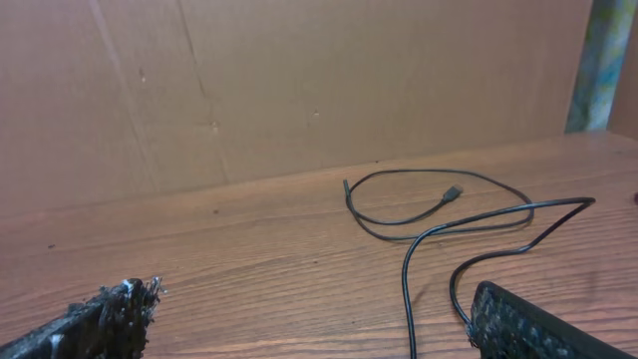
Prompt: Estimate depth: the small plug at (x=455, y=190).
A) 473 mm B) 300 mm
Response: A

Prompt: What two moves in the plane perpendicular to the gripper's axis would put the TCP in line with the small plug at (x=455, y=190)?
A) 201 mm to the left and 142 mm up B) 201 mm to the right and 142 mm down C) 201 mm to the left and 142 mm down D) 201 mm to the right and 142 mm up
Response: B

